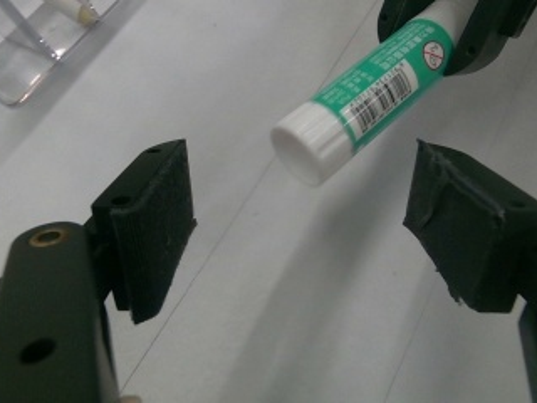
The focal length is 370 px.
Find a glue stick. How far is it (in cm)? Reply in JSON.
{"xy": [324, 131], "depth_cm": 11.2}
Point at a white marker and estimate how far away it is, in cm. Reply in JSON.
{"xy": [89, 17], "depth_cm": 24.4}
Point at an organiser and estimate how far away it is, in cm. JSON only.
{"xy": [4, 39], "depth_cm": 20.6}
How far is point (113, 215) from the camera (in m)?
0.076
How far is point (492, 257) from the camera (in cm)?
7.8
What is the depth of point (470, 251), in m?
0.084
